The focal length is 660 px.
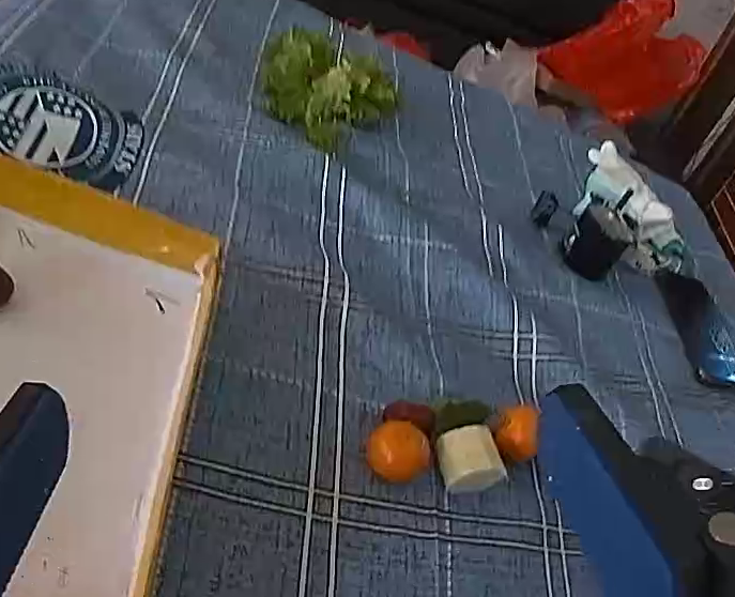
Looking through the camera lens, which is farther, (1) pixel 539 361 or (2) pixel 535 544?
(1) pixel 539 361

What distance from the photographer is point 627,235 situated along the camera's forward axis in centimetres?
59.5

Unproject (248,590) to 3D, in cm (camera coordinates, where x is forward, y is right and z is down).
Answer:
(29.6, -5.4, 14.4)

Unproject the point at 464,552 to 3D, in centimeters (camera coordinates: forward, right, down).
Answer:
(36.0, 5.8, 14.8)

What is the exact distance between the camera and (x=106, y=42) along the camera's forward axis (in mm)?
537

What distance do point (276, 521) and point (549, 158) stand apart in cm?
56.2

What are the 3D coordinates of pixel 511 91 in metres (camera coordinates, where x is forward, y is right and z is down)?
(1.296, 0.306, -0.420)

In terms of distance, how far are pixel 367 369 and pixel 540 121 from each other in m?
0.51

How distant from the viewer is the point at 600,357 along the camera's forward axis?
53.6cm

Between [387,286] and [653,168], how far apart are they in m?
1.28

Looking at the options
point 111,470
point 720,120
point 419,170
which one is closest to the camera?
point 111,470

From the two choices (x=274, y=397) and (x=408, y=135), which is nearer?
(x=274, y=397)

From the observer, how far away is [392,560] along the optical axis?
34.0cm

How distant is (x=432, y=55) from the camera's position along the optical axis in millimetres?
1432

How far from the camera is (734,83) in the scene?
159.5 cm

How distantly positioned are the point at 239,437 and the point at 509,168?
1.514 ft

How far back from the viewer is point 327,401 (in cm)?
39.7

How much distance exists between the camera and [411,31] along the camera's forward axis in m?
1.47

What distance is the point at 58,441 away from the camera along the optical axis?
0.11m

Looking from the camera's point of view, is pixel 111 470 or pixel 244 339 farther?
pixel 244 339

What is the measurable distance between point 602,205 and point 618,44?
811 mm

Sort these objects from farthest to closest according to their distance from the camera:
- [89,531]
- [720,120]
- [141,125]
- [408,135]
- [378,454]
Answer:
[720,120] > [408,135] > [141,125] > [378,454] > [89,531]

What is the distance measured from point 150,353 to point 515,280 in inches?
12.53
